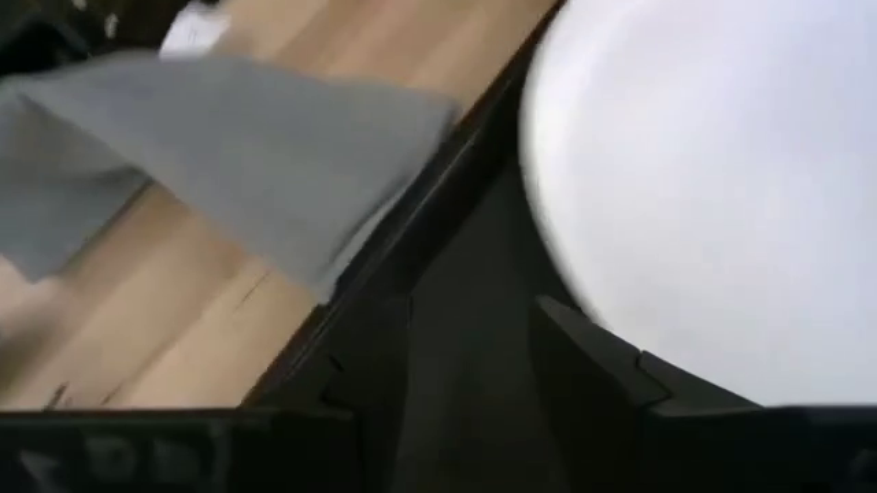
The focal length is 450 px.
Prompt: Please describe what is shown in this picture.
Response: The picture shows a slightly blurred close view from above the gripper's dark jaws, with a large round white object resembling a plate on a dark surface at the right and a grey cloth lying on a light wooden surface at the left.

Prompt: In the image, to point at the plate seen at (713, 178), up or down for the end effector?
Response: up

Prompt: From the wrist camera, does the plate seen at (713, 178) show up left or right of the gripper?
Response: right

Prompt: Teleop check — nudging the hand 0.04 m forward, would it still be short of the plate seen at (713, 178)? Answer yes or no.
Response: Yes.

